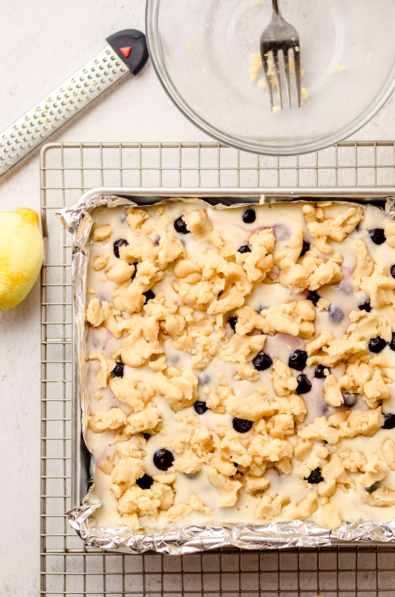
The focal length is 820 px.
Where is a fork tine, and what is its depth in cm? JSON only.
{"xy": [287, 71], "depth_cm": 54.6}
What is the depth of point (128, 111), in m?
0.649
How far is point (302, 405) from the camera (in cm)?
58.2
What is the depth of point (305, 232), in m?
0.587
